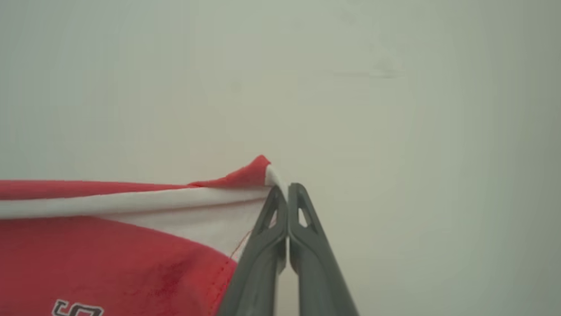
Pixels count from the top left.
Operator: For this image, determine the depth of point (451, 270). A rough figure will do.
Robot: 10 in
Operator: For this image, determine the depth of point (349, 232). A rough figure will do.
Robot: 9 in
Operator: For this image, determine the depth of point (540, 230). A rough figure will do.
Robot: 9 in
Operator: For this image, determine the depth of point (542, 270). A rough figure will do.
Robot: 10 in
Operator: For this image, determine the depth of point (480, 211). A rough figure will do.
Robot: 9 in
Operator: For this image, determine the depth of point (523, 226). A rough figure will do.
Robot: 9 in
